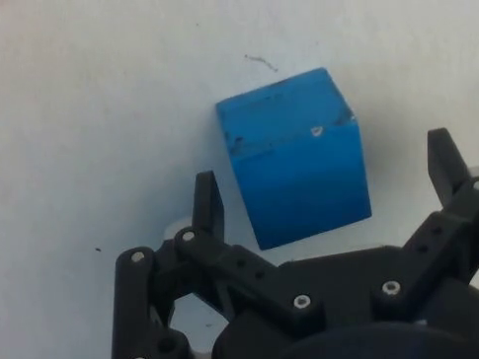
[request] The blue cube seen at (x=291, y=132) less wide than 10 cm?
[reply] yes
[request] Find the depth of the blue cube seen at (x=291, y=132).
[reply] 22.8 cm
